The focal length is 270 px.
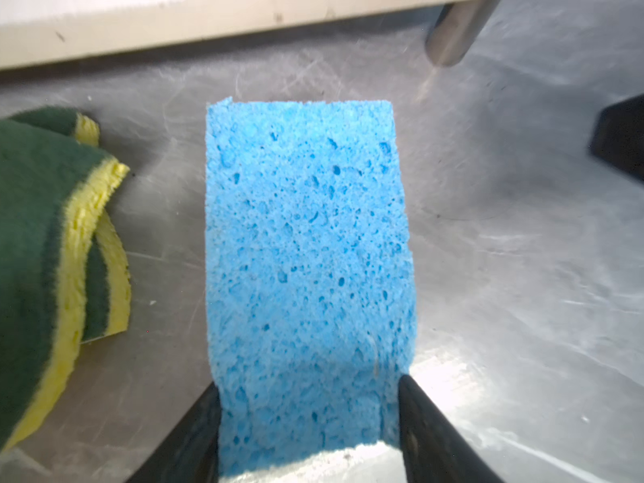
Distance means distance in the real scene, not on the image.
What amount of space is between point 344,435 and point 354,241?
0.059m

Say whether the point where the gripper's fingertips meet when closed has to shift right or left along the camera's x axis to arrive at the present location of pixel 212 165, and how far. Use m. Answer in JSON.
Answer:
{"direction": "left", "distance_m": 0.037}

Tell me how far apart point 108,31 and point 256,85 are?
0.077 meters

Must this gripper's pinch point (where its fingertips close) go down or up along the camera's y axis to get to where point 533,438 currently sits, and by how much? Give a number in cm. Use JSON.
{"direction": "down", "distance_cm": 4.5}

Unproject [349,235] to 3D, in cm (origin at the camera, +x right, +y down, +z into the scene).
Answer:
(1.0, -0.2, 9.9)

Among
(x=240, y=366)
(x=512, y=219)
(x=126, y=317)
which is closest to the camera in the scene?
(x=240, y=366)

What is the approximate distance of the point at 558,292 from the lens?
0.154m

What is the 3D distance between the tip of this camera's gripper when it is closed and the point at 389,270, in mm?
48

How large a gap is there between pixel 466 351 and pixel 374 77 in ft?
0.518

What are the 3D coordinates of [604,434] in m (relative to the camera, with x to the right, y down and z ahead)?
(0.144, 0.092, 0.145)

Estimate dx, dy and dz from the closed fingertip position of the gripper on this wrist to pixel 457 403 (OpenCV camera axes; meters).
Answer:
(0.073, 0.029, 0.049)

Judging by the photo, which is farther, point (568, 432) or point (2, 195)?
point (568, 432)

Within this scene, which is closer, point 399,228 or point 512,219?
point 399,228

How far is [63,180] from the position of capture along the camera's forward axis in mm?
101

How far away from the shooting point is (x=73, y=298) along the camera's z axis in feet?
0.366

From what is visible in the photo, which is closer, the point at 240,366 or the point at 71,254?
the point at 240,366

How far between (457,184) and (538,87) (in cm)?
8.2

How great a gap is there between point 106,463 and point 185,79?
0.653ft

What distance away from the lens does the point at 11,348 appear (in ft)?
0.304

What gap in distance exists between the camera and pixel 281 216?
9.7cm

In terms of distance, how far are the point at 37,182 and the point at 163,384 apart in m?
0.101

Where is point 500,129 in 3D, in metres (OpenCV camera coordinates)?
(0.108, -0.064, 0.167)

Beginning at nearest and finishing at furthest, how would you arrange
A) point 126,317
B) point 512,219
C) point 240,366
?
1. point 240,366
2. point 126,317
3. point 512,219

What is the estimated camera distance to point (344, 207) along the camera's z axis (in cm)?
10.1

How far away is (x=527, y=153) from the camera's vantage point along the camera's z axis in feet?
0.543

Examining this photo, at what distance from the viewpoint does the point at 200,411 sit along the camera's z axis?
0.075 metres

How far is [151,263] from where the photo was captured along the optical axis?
0.479 feet
